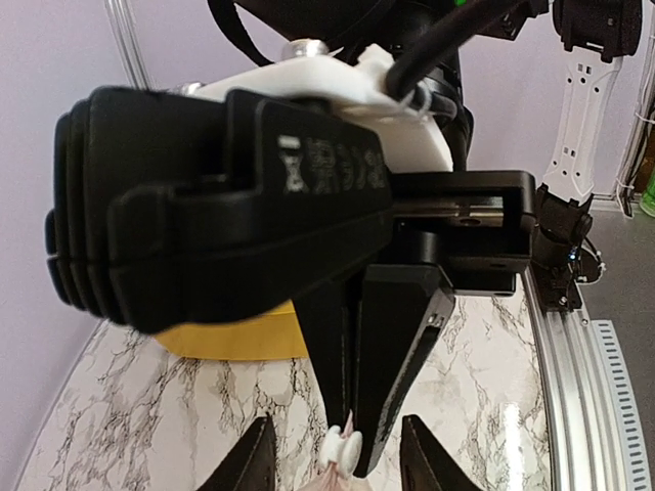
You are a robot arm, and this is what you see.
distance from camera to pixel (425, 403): 0.368 m
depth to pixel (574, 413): 0.313 m
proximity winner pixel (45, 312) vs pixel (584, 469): pixel (584, 469)
